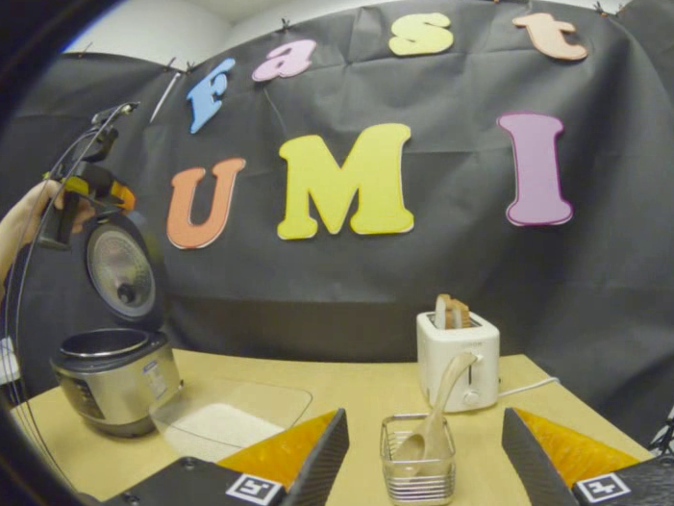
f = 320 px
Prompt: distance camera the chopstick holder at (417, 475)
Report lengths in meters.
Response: Close to 0.215 m.

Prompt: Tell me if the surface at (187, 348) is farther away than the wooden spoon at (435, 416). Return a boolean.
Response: true

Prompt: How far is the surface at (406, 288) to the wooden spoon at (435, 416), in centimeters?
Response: roughly 44.3 cm

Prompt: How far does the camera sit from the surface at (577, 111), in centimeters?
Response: 53.7 cm or so.

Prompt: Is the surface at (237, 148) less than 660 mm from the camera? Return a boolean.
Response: false

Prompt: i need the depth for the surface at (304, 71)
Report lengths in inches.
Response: Somewhere near 35.5 in.

